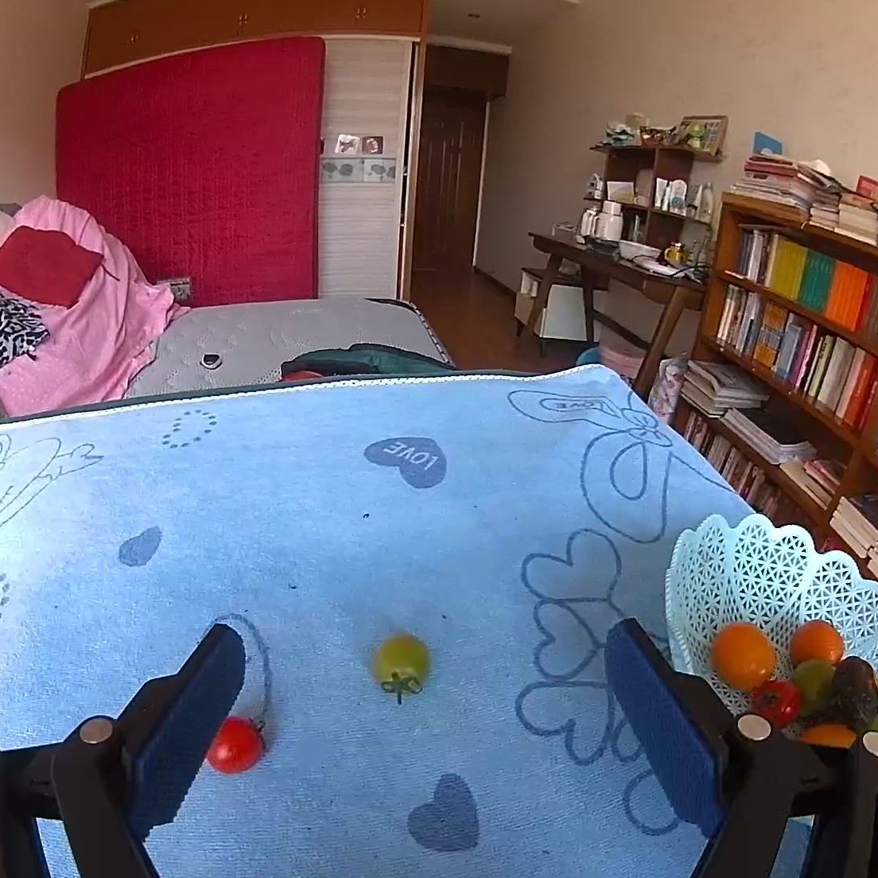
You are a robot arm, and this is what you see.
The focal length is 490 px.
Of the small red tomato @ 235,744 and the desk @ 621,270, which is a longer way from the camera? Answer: desk
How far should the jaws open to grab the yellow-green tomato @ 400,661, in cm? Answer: 2.9
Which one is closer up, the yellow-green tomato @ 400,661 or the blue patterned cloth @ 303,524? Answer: yellow-green tomato
